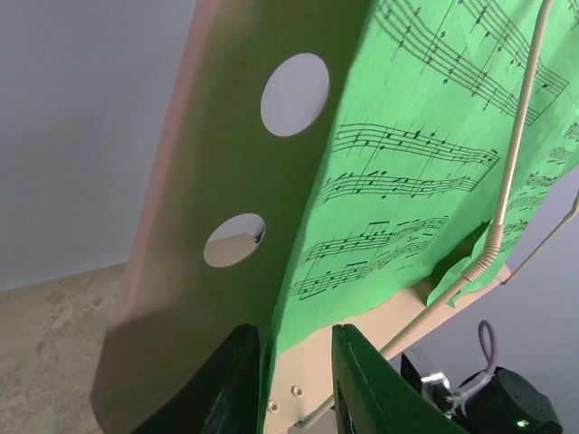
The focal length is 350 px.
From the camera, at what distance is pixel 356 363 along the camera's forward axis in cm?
6.8

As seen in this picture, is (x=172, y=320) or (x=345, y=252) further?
(x=345, y=252)

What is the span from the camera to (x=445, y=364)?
786 mm

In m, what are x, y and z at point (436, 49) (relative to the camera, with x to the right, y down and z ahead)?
(0.042, -0.049, 0.102)

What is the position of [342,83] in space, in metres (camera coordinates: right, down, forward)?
(0.013, -0.034, 0.089)

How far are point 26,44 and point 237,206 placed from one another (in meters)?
0.457

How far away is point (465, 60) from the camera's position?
0.115 metres

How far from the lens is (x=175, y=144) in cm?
6.9

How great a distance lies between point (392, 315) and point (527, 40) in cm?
15.4

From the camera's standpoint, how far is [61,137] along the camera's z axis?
482 millimetres

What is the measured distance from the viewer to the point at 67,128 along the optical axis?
1.576 ft

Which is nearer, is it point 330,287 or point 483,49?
point 483,49

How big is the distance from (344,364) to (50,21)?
19.58 inches

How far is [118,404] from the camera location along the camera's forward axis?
0.323ft

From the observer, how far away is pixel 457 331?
763 millimetres

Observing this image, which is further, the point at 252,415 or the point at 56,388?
the point at 56,388

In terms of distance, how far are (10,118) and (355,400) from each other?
1.735 feet
